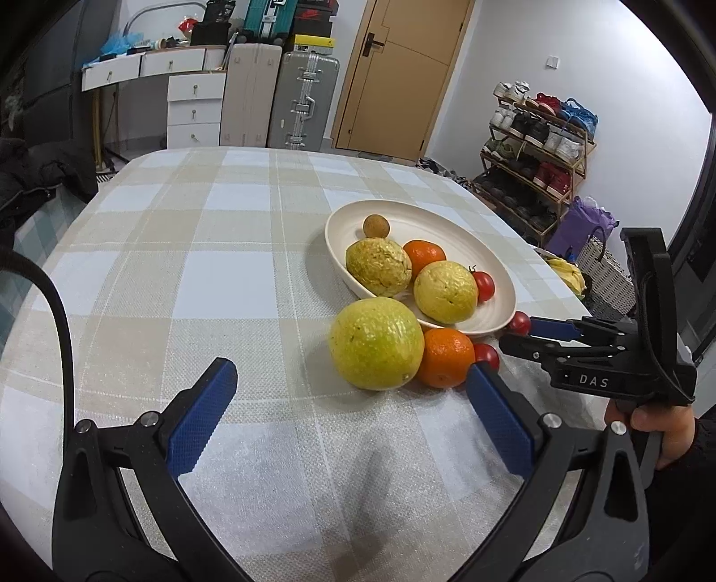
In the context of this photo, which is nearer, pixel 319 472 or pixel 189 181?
pixel 319 472

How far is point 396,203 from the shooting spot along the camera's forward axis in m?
0.387

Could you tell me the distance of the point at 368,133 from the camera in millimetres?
3061

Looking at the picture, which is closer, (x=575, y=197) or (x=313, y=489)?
(x=313, y=489)

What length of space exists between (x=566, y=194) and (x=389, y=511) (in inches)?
79.25

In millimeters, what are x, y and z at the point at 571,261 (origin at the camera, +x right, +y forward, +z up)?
(957, 909, 86)

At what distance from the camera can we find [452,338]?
18.8 cm

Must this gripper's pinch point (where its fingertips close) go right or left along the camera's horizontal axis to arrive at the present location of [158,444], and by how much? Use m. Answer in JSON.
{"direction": "left", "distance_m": 0.053}

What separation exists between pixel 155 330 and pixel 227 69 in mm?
1925

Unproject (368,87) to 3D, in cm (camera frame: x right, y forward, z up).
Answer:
(19.5, 262.9, 226.0)

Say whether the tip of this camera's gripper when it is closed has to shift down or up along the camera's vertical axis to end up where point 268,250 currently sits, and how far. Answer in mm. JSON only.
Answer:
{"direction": "up", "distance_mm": 67}

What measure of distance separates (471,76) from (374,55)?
1.234 metres

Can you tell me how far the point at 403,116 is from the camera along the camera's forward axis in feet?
9.847

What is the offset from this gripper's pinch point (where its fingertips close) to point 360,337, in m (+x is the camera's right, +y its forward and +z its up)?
(0.006, 0.029, 0.002)

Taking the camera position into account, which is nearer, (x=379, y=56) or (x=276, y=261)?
(x=276, y=261)

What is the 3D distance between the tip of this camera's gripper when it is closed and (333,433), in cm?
7.1

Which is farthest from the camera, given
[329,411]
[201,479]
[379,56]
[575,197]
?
[379,56]

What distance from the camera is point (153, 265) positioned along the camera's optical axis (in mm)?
220

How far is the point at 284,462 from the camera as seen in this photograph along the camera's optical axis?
0.444ft

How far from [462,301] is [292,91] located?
1.990 meters

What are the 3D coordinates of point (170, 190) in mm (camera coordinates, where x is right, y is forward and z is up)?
(-271, 329, 136)

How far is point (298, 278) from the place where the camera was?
0.856 ft

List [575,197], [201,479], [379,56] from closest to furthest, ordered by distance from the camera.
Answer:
1. [201,479]
2. [575,197]
3. [379,56]

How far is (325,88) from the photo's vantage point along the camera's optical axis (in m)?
1.662

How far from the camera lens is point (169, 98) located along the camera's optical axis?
1203mm

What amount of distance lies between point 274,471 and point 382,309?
4.80 inches

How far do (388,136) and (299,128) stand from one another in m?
1.751
